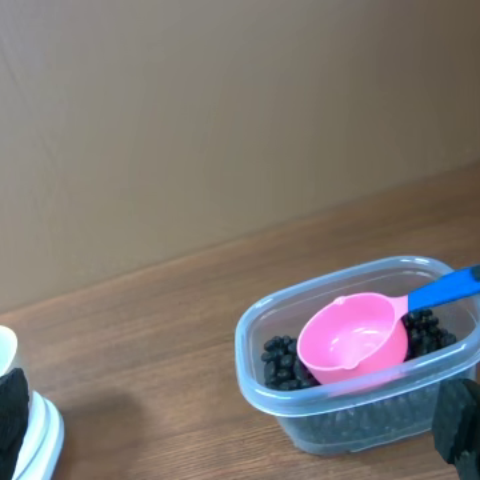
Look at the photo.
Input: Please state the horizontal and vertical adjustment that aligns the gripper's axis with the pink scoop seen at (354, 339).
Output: 3.2 inches to the right, 4.9 inches down
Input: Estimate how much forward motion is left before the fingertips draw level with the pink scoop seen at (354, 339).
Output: 7.1 inches
